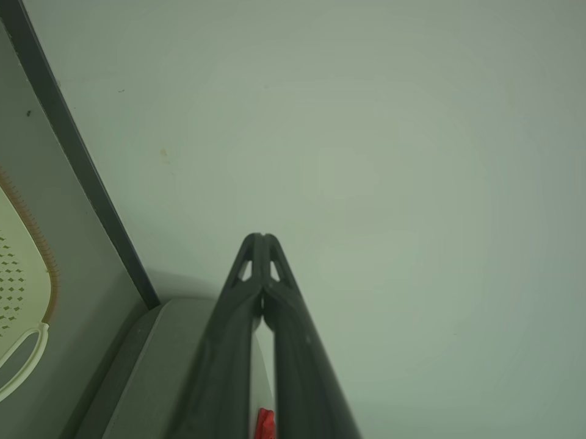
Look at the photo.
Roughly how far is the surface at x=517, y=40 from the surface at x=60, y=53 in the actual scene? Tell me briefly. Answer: About 69.1 centimetres.
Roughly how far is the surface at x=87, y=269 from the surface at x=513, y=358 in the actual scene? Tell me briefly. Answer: About 104.8 centimetres.
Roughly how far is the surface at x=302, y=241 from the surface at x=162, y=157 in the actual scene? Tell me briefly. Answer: About 33.3 centimetres.
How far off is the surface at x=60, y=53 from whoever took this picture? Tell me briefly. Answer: About 44.1 centimetres.
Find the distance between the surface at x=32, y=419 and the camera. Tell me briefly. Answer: 43.8 centimetres from the camera.
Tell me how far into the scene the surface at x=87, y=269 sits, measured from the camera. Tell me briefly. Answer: It's 61.1 centimetres away.
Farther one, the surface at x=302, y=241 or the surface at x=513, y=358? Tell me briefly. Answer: That's the surface at x=513, y=358.
